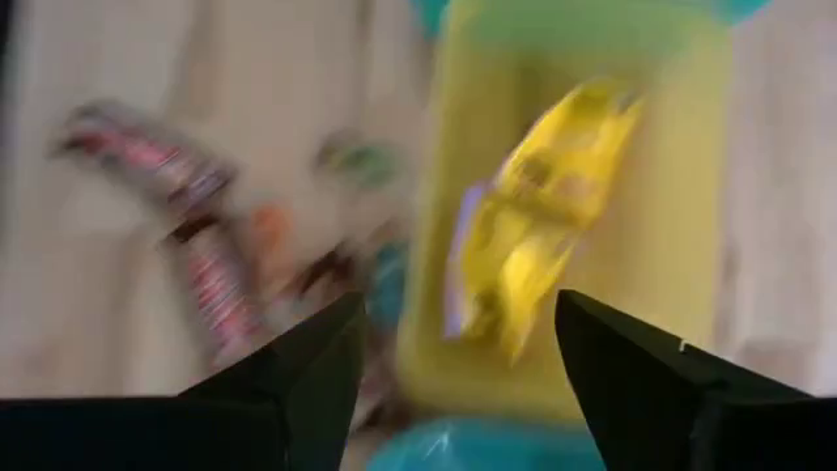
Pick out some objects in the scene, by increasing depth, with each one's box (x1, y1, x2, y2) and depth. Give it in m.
yellow plastic container: [398, 0, 728, 421], 0.241 m
brown wrapped candy: [167, 215, 271, 366], 0.256 m
brown wrapped candy: [59, 101, 235, 217], 0.264 m

